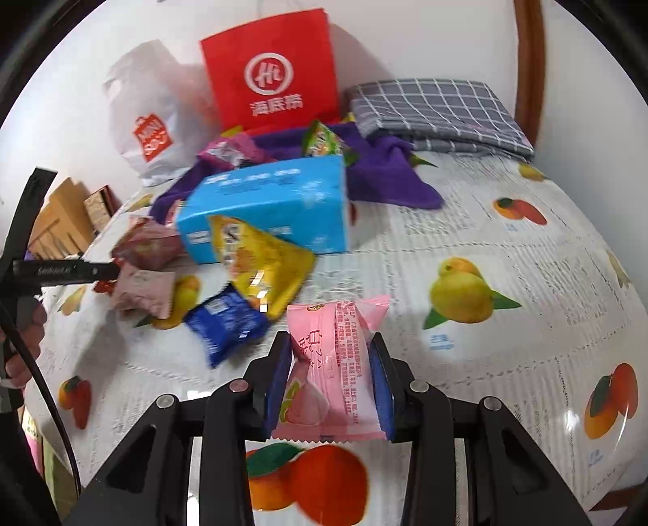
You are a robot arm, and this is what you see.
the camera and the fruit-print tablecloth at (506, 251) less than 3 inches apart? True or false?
false
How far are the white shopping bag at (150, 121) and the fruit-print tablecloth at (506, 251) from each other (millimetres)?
~611 millimetres
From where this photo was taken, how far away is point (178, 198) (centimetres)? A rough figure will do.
~28 centimetres
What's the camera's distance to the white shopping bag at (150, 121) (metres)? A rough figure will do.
~0.33 metres
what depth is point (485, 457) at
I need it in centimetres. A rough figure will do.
~5 centimetres
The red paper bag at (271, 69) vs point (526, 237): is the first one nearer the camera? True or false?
false
